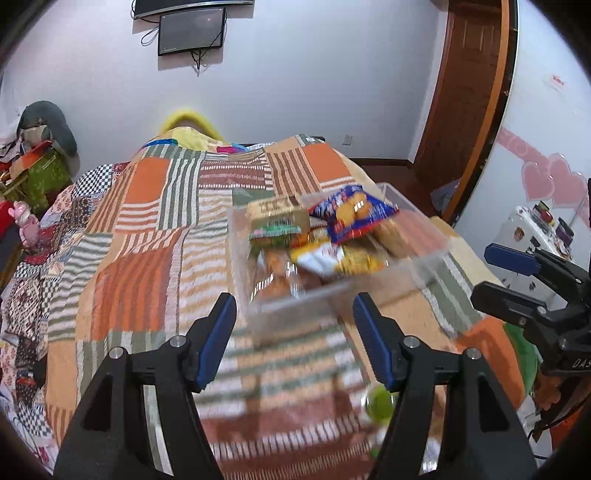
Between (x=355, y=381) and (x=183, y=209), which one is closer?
(x=355, y=381)

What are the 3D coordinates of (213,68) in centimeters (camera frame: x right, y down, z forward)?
(-51.9, -107.3, 105.9)

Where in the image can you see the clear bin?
[332,295]

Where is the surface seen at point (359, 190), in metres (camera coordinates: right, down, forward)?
(0.079, -0.061, 0.272)

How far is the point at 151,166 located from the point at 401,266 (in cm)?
68.2

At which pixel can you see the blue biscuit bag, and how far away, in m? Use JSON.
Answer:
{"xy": [354, 213], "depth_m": 0.254}

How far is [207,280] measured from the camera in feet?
0.946

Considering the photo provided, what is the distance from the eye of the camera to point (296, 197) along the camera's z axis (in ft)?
0.973

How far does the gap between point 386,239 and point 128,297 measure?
0.375 meters

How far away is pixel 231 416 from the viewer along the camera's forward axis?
0.167 m

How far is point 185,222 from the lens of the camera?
0.481 m

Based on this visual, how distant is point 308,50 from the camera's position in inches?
45.65

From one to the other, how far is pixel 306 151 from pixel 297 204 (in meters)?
0.481

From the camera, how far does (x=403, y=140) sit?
199.6cm

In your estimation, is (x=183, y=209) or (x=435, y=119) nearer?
(x=183, y=209)

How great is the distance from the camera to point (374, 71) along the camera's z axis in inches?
54.72

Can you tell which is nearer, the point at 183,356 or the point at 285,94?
the point at 183,356

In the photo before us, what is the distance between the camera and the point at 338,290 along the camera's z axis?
202mm

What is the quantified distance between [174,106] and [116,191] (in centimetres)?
100.5
